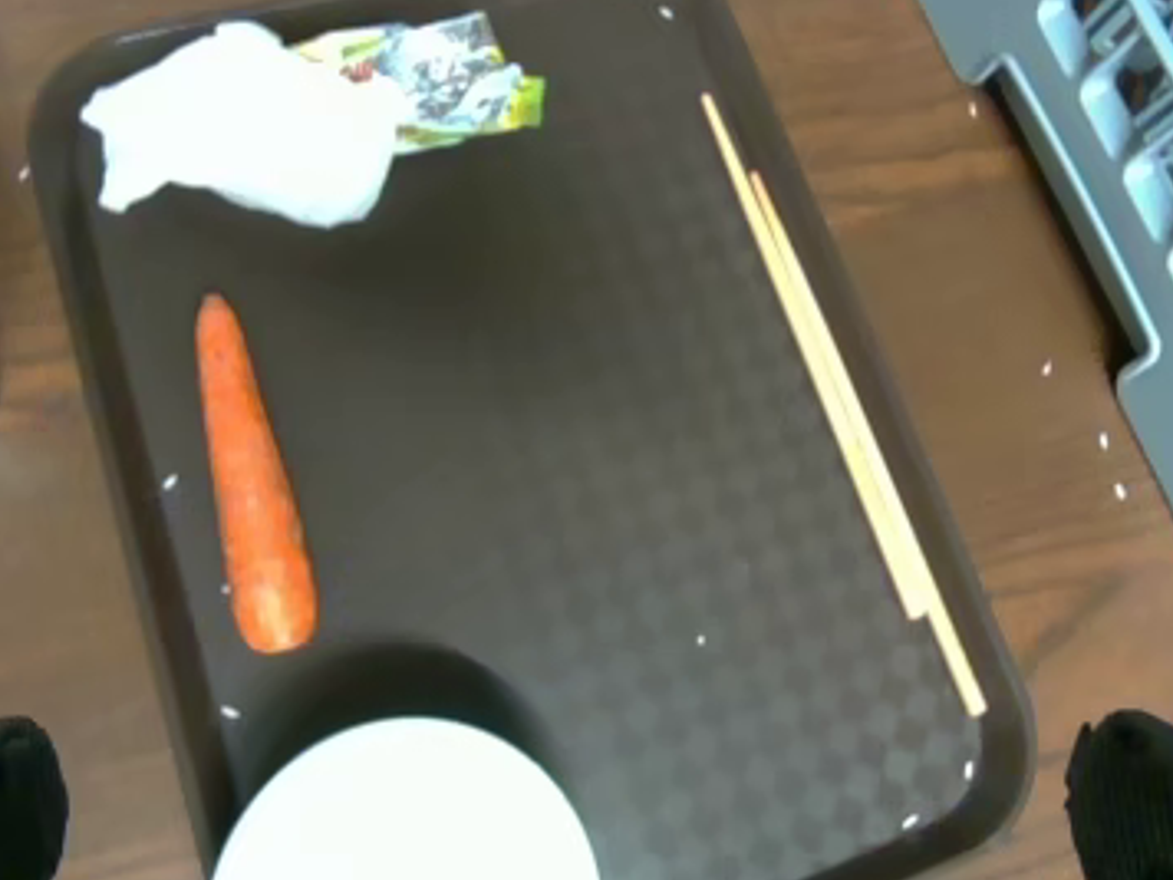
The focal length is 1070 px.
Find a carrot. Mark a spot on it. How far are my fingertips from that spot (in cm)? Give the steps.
Where the fingertips would meet: at (561, 772), depth ≈ 9.5 cm
Carrot: at (258, 512), depth ≈ 37.5 cm
Forward = object depth - fingertip depth = 37.5 - 9.5 = 28.0 cm
Right of the fingertips ≈ -10.9 cm
Down from the fingertips ≈ 0.8 cm
Total distance = √(forward² + right² + down²) = √(28.0² + (-10.9)² + 0.8²) = 30.1 cm
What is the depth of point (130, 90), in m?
0.418
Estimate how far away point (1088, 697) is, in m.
0.429
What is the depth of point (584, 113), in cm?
46.7
